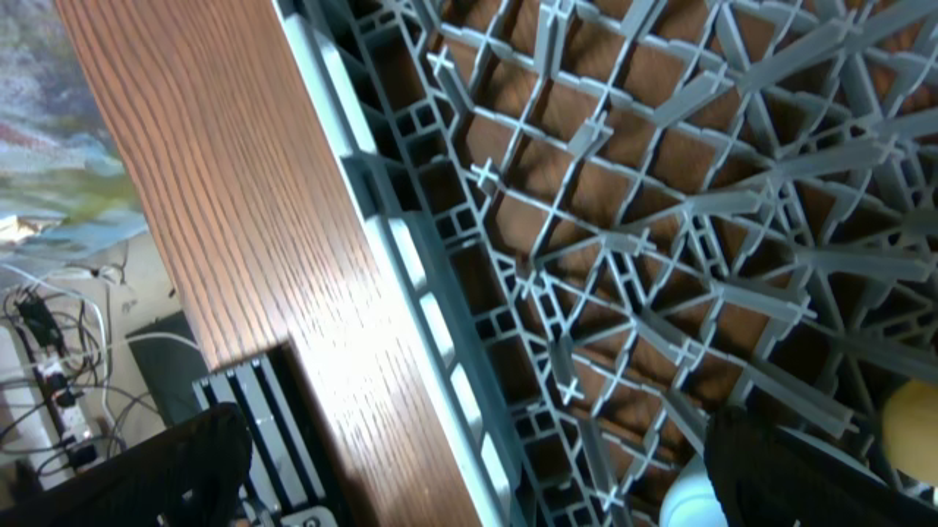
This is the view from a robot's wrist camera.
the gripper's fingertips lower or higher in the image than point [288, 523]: higher
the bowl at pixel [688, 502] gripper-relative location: right 0.110m, down 0.141m, forward 0.091m
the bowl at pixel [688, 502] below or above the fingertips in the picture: below
